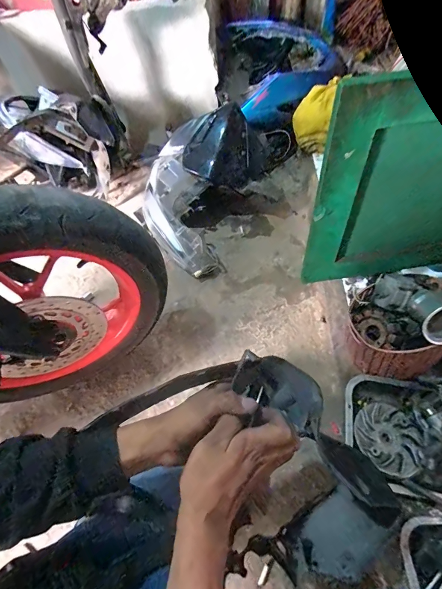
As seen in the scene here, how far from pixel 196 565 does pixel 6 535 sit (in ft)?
0.615

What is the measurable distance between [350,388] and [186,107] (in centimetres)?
114.8

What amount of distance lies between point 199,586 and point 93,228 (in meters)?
0.455

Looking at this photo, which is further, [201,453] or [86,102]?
[86,102]

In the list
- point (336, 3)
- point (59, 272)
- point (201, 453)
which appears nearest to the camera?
point (201, 453)

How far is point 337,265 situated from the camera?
2.176 feet

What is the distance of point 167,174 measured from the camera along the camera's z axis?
1.008 m

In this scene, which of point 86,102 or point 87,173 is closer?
point 86,102

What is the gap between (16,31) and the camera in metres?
1.073

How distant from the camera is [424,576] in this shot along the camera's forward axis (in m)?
0.453

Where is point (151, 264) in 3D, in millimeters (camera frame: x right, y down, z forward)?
(-137, -58, 636)

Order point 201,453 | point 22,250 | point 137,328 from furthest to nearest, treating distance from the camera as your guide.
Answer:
point 137,328 → point 22,250 → point 201,453

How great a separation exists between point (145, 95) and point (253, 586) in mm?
1418

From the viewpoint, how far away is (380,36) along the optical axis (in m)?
1.426

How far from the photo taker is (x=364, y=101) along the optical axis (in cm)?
40.3

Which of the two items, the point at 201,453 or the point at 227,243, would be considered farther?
the point at 227,243

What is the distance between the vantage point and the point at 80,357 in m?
0.686

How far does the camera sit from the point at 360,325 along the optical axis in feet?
1.979

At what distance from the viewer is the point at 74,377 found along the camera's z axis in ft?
2.563

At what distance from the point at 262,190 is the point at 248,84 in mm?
550

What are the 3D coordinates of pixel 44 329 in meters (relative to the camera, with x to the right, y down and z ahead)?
(-0.308, 0.062, 0.566)

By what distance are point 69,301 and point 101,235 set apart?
13.4cm

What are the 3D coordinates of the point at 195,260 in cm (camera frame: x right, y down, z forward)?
(-7.6, -9.8, 95.0)
